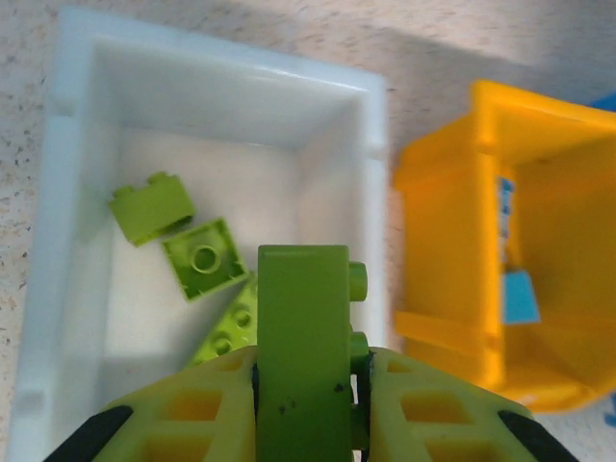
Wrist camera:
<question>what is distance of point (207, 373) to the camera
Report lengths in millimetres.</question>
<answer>74 mm</answer>
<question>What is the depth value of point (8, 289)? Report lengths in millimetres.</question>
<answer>170 mm</answer>
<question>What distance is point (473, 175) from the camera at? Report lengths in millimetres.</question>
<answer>176 mm</answer>
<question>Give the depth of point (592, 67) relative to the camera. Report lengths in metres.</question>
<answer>0.333 m</answer>
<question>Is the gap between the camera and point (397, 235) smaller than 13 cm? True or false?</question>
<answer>False</answer>
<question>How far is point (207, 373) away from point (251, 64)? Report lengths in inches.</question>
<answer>4.4 in</answer>
